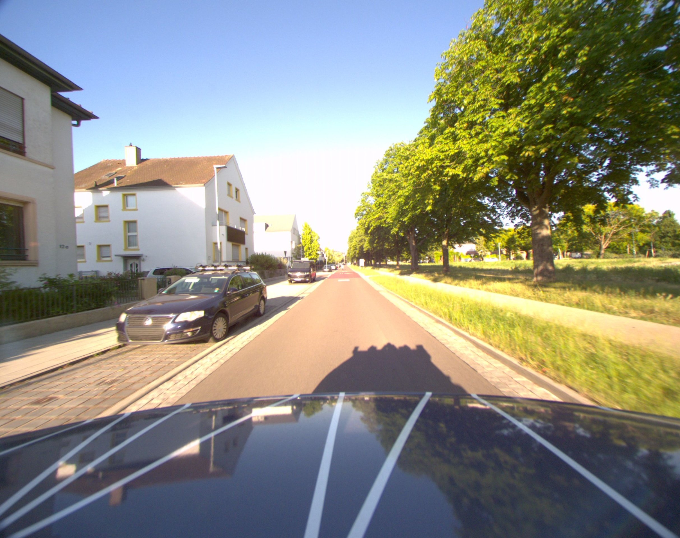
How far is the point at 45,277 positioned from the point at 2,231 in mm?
1790

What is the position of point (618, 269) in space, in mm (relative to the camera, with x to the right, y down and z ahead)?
(12951, 10, 11836)

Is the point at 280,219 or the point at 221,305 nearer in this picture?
the point at 221,305

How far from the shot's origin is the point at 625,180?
36.6ft

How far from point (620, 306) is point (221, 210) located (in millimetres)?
23076

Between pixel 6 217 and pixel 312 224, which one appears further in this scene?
pixel 312 224

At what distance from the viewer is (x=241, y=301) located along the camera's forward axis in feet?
21.5

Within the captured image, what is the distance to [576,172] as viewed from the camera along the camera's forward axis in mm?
9616

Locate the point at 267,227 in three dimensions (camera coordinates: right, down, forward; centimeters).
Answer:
(-1377, -770, 4799)

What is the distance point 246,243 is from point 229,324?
71.2ft

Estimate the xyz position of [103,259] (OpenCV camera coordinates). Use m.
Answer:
(-17.46, -0.68, 18.93)

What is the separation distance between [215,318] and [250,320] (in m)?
2.29

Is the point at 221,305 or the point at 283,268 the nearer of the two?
the point at 221,305

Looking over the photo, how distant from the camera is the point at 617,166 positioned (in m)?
9.17

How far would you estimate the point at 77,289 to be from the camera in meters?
6.94

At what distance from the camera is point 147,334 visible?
4.48m

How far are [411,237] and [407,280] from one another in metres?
17.5

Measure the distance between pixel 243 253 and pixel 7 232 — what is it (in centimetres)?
1506

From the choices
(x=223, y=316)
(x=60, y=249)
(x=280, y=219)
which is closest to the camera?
(x=223, y=316)

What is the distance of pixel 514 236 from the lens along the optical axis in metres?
57.8

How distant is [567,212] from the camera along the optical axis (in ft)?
43.8

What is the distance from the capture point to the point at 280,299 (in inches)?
501

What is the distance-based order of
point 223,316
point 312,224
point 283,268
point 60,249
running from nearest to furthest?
point 223,316, point 60,249, point 283,268, point 312,224
